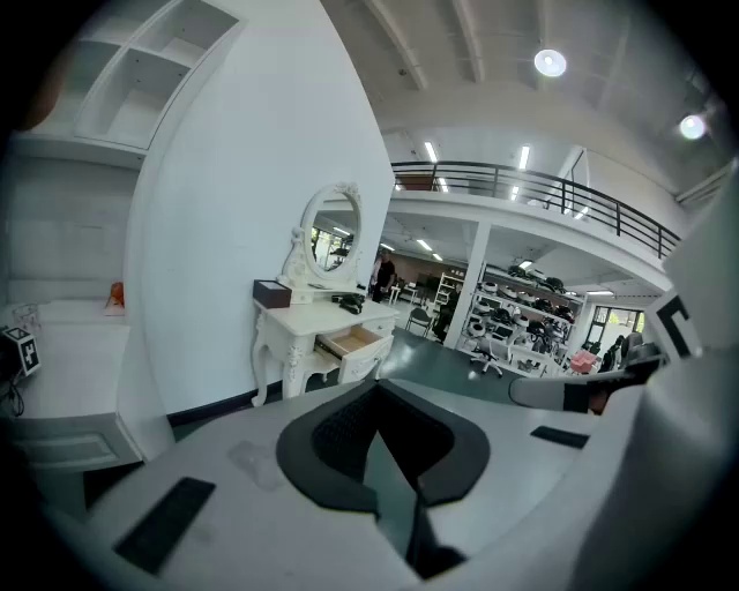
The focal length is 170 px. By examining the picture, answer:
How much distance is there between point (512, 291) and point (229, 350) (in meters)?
3.69

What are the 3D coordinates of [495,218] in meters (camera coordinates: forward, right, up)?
(2.475, 2.118, 1.322)

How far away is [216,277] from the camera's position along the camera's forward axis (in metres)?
0.65

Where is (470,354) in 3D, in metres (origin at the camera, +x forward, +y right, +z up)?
(2.806, 1.770, -1.054)

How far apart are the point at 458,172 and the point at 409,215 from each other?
1369mm

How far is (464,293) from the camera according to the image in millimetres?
2823

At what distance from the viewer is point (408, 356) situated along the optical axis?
2374mm

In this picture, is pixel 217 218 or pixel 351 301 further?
pixel 351 301

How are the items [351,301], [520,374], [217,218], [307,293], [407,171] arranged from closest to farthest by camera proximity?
[217,218] → [307,293] → [351,301] → [520,374] → [407,171]

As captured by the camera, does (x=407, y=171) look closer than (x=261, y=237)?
No

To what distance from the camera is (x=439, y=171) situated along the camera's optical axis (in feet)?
9.95

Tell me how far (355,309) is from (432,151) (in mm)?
4472

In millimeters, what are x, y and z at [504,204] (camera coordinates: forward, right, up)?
(2326, 2219, 1533)

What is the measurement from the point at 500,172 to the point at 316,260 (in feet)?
12.31

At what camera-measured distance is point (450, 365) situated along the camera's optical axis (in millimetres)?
2305

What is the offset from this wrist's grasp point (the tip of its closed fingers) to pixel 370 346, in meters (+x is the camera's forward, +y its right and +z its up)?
(0.649, -0.014, -0.172)

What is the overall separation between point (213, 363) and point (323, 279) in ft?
2.75

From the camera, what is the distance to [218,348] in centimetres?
72.1

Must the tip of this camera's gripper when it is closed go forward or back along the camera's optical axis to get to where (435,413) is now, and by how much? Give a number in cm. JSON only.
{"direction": "back", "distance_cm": 4.2}

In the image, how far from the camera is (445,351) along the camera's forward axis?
2.80m

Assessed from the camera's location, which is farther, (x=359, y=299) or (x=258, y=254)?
(x=359, y=299)

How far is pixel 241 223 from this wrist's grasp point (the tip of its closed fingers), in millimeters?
917

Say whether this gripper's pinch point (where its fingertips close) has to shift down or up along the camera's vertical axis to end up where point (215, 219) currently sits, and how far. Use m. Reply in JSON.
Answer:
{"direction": "up", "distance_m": 0.379}

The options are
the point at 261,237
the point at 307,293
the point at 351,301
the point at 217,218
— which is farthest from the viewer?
the point at 351,301

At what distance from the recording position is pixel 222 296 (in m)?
0.69

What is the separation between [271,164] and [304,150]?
21.7 centimetres

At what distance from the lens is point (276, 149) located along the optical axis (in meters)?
0.65
